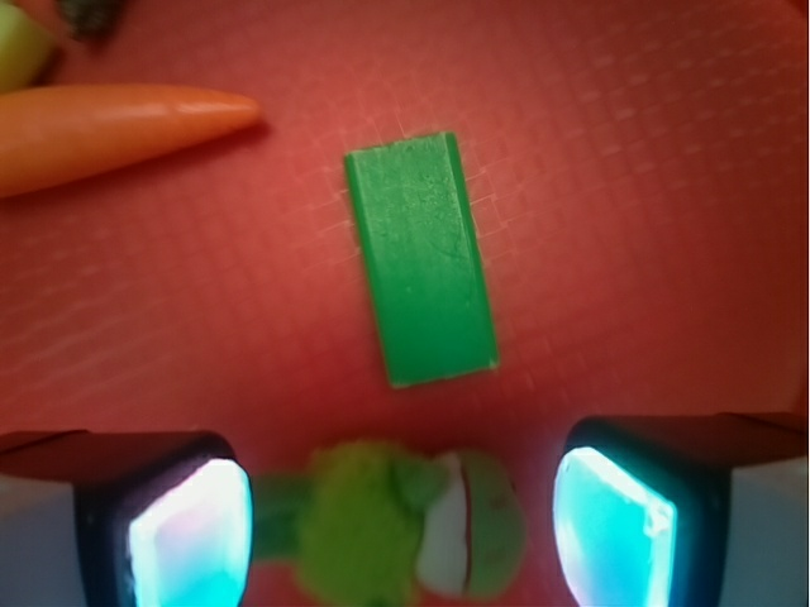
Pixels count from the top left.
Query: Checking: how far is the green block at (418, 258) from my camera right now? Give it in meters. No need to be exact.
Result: 0.10 meters
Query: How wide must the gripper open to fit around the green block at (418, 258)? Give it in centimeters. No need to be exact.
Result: 3 centimeters
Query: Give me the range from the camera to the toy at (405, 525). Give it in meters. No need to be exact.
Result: 0.09 meters
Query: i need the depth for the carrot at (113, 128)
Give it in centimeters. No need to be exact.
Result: 10 centimeters
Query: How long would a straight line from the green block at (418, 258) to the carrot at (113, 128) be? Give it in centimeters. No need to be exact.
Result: 9 centimeters
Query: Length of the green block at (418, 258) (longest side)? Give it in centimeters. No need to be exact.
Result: 6 centimeters
